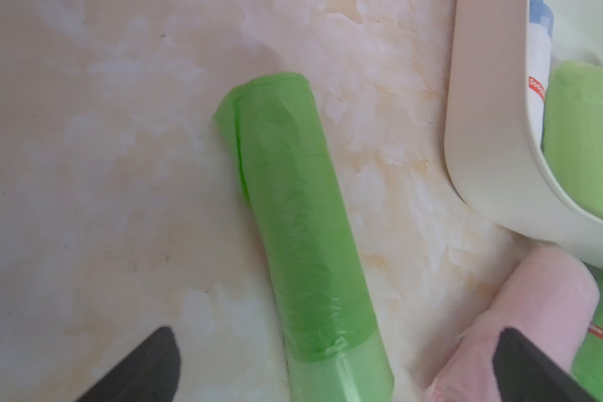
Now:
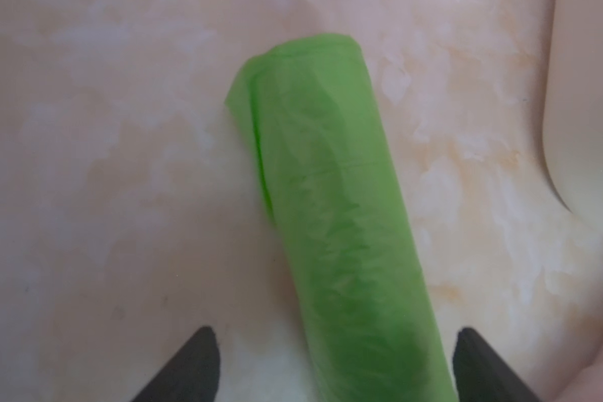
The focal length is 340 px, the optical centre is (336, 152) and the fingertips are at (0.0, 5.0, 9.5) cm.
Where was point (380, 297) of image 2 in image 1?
[321, 239]
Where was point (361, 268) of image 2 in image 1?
[309, 220]
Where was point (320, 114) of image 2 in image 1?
[282, 122]
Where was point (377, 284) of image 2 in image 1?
[320, 232]
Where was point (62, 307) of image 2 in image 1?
[92, 260]
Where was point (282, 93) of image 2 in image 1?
[257, 109]
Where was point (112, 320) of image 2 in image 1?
[128, 271]
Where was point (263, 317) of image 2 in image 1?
[239, 272]
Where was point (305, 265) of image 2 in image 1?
[271, 221]
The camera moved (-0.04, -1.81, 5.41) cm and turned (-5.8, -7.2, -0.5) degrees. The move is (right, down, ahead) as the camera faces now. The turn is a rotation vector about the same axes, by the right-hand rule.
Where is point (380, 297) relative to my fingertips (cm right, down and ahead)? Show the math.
In image 1: (321, 239)
Lens distortion: small
Corrected for the turn = (321, 239) rotated by (5.8, 7.2, 0.5) degrees = (363, 203)
Disparity in y = 203 − 297 = -94 px
Pixels from centre = 203 − 152 = 51 px
Depth = (focal length × move down − pixels from centre × move ahead) / disparity = (340 × (-1.81) − 51 × 5.41) / (-94) = (-615.4 − 275.91) / (-94) = -891.31 / (-94) = 9.5 cm
Right of the camera ≈ 1.2 cm
Down from the camera ≈ 3.8 cm
Offset = (right, down, depth) − fingertips = (1.2, 3.8, 9.5) − (0.0, 5.0, 9.5) = (1.2, -1.2, 0.0) cm
Is that point where the fingertips would close? maybe
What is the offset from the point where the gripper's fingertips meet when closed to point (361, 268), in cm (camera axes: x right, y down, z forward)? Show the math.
In image 1: (309, 220)
Lens distortion: small
Corrected for the turn = (309, 220) rotated by (5.8, 7.2, 0.5) degrees = (351, 185)
Disparity in y = 185 − 268 = -83 px
Pixels from centre = 185 − 152 = 33 px
Depth = (focal length × move down − pixels from centre × move ahead) / disparity = (340 × (-1.81) − 33 × 5.41) / (-83) = (-615.4 − 178.53) / (-83) = -793.93 / (-83) = 9.6 cm
Right of the camera ≈ 0.7 cm
Down from the camera ≈ 3.0 cm
Offset = (right, down, depth) − fingertips = (0.7, 3.0, 9.6) − (0.0, 5.0, 9.5) = (0.7, -2.0, 0.1) cm
Is that point where the fingertips would close? maybe
